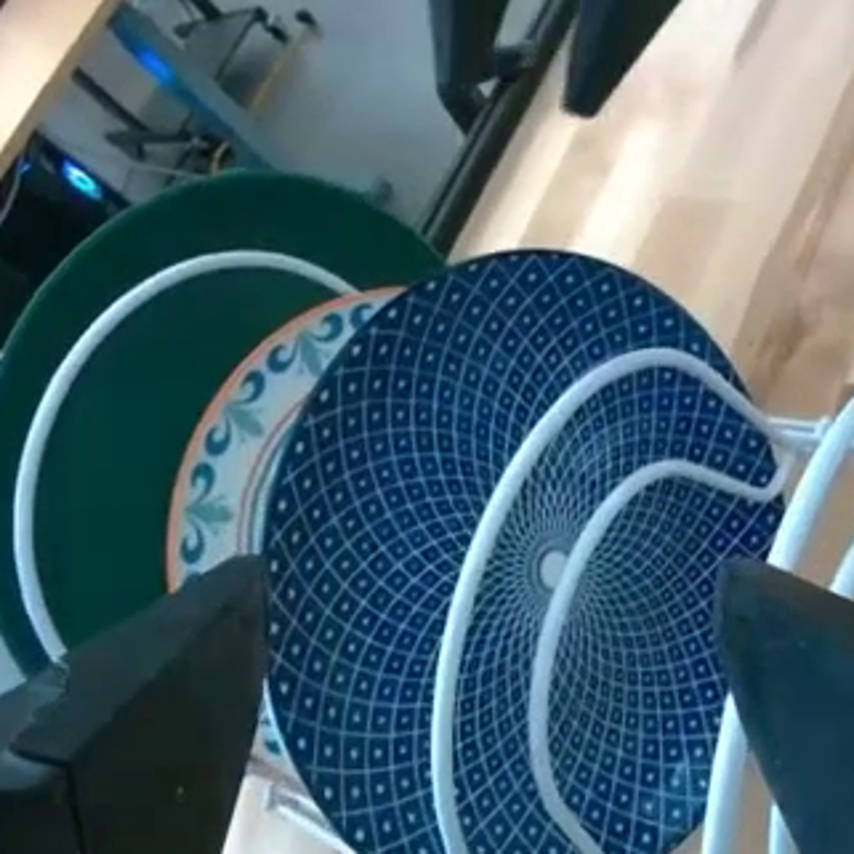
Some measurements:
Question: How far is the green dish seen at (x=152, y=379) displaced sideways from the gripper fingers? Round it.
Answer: Left: 10 cm.

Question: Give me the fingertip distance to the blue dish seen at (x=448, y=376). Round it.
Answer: About 16 cm.

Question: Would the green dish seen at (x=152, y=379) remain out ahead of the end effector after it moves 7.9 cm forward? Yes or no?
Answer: Yes.

